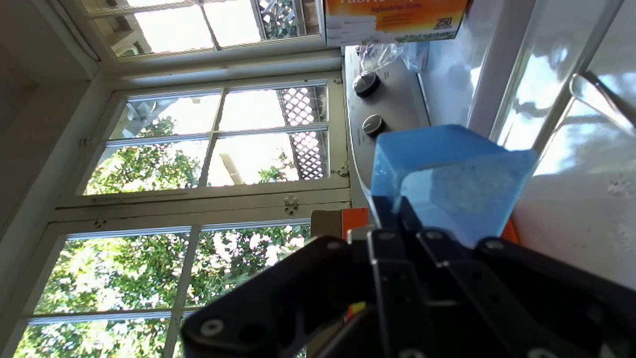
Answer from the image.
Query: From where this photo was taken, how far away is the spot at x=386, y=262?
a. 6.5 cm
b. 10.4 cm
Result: b
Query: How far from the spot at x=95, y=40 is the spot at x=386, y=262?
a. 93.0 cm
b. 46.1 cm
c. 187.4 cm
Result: c
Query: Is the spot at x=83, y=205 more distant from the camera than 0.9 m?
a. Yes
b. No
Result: a
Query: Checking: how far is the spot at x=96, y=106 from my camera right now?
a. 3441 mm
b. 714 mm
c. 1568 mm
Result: c
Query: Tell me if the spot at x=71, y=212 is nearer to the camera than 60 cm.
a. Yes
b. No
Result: b
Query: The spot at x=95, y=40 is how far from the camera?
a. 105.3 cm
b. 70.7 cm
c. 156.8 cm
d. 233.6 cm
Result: c
